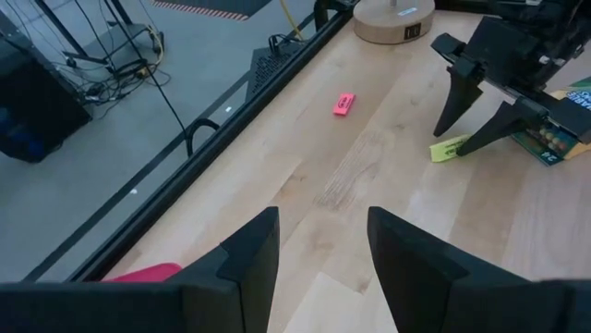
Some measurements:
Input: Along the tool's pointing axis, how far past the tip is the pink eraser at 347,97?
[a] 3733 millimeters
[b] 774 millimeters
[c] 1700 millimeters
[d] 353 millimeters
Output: [d]
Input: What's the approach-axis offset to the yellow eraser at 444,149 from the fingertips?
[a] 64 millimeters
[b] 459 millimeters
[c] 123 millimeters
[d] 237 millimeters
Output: [d]
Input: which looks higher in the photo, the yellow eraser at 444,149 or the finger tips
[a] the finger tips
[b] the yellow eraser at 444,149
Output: [b]
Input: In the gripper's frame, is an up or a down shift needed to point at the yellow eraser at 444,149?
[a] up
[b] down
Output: [b]
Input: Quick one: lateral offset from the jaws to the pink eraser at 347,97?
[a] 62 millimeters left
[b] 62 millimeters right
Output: [b]
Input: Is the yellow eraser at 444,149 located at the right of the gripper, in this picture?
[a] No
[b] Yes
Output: [b]
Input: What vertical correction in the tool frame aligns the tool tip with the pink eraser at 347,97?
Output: 4 millimeters up
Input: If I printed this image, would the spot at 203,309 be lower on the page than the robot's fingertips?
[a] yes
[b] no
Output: [a]
